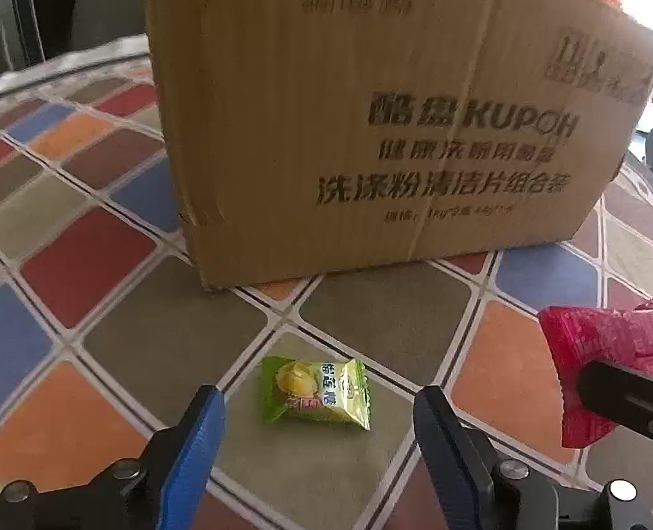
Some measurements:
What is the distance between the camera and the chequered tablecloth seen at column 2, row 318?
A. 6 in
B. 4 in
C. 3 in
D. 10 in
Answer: A.
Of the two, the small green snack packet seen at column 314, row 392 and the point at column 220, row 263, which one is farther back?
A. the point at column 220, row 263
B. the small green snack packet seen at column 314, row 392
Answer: A.
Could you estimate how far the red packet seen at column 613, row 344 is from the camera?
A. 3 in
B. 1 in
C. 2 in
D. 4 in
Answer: D.
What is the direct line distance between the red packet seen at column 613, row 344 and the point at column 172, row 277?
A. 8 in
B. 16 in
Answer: A.
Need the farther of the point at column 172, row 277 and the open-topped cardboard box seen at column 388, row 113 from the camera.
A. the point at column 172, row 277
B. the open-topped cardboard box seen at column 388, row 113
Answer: A.
